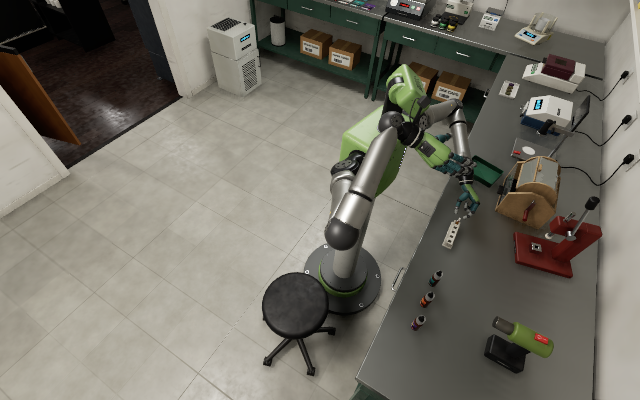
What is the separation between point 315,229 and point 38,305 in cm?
186.5

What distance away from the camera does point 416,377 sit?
1073 mm

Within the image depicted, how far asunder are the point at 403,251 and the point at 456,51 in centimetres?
182.0

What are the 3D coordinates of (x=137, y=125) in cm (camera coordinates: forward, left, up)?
(318.4, 180.9, 73.8)

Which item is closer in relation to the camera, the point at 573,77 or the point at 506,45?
the point at 573,77

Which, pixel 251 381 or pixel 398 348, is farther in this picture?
pixel 251 381

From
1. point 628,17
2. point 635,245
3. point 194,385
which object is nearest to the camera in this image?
point 635,245

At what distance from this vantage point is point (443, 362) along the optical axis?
1107 mm

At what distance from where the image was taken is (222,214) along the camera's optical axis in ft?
8.376

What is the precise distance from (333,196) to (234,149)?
2244mm

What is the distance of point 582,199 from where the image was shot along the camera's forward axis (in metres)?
1.620

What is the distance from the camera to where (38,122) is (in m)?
2.734

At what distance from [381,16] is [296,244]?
2.212 meters

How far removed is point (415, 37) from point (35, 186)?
11.281 ft

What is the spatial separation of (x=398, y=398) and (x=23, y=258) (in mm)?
2619

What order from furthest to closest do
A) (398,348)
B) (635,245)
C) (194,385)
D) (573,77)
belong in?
(573,77), (194,385), (635,245), (398,348)

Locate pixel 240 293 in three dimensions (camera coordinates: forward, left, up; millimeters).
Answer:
(2152, 533, -626)

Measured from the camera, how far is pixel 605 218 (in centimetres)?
152.0

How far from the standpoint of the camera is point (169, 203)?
259.6 cm

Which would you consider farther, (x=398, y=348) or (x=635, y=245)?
(x=635, y=245)

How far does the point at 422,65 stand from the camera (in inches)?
135.48

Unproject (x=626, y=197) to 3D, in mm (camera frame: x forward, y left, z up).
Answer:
(1437, -1371, 11)

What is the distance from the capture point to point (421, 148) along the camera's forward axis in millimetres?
894
